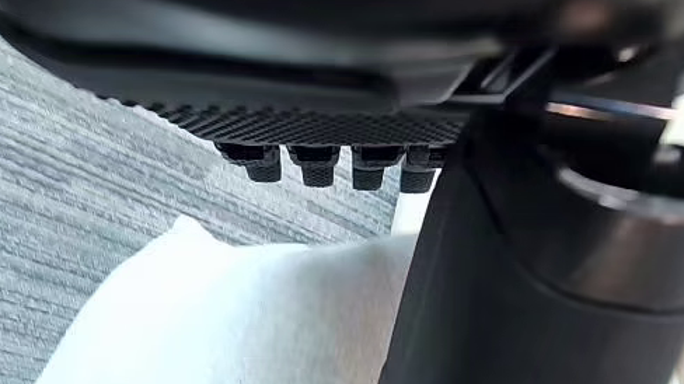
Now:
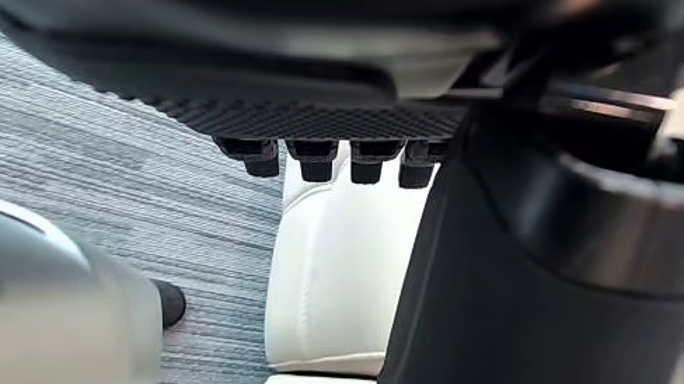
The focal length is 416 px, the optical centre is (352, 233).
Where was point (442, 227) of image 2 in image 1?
on the gripper
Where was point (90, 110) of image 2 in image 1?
out of view
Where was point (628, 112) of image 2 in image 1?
moved
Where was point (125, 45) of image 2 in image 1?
on the gripper
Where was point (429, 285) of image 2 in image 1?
on the gripper
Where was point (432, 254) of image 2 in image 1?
on the gripper
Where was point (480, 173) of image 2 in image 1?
on the gripper
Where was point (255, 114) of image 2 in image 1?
on the gripper
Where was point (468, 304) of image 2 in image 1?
on the gripper
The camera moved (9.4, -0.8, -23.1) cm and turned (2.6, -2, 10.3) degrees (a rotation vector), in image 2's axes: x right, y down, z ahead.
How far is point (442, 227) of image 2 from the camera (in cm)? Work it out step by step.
In image 1: it moves with the camera, so can't triangulate
Depth by eye ~ 6.0 cm
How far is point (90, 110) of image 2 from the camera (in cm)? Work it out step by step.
In image 1: out of view, so can't triangulate
Depth by eye ~ 59.3 cm
